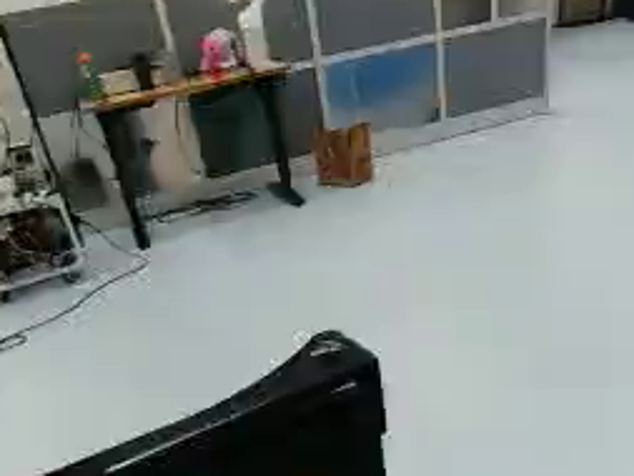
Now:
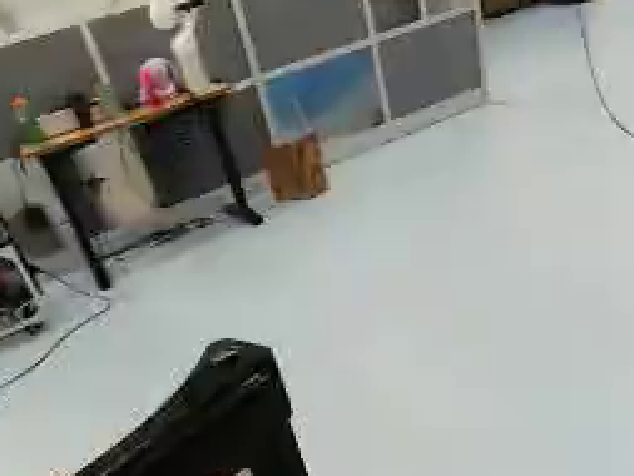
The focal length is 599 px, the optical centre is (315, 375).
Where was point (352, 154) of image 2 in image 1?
[402, 147]
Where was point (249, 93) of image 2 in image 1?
[308, 75]
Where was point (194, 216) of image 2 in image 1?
[238, 189]
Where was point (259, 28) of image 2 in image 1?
[326, 12]
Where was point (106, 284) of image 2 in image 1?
[145, 243]
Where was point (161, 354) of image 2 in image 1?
[186, 317]
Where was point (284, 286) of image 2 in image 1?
[313, 268]
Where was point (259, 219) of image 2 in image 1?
[301, 200]
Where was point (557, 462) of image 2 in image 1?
[544, 467]
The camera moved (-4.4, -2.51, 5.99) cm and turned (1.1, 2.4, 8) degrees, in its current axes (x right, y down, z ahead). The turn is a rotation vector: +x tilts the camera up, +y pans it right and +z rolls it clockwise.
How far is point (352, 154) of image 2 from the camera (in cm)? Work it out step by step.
Same point in image 1: (402, 147)
Lens distortion: small
With the camera's turn undone = (402, 147) rotated by (-1.1, -2.4, -8) degrees = (345, 153)
Parallax in x = 345 − 352 = -7 px, too small to triangulate
Depth by eye ≈ 410.2 cm
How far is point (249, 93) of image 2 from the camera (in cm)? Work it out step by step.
Same point in image 1: (308, 75)
Lens distortion: small
With the camera's turn undone = (308, 75) rotated by (-1.1, -2.4, -8) degrees = (242, 94)
Parallax in x = 242 − 249 = -7 px, too small to triangulate
Depth by eye ≈ 363.0 cm
